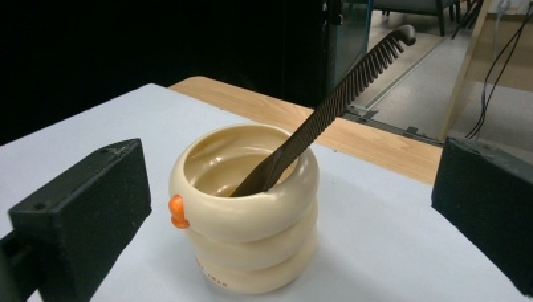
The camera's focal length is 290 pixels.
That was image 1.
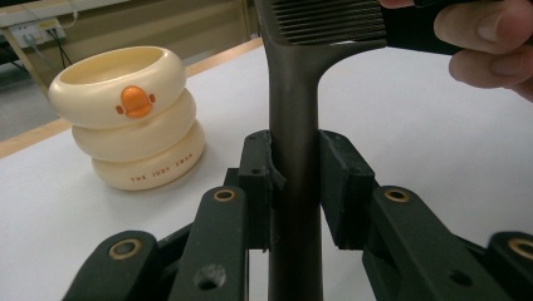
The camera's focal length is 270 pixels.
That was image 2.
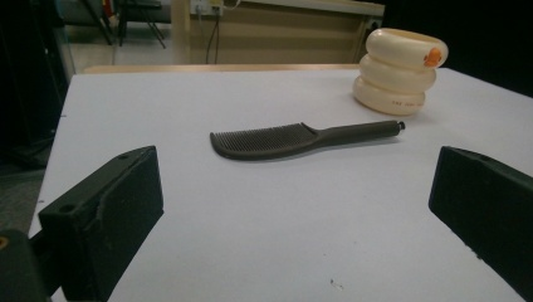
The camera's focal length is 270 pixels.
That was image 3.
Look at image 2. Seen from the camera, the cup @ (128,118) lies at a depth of 19.1 cm.
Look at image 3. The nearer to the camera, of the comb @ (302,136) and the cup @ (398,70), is the comb.
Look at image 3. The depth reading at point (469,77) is 62.9 cm.
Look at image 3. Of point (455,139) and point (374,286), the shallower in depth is point (374,286).
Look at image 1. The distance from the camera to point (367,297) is 21.0 cm.
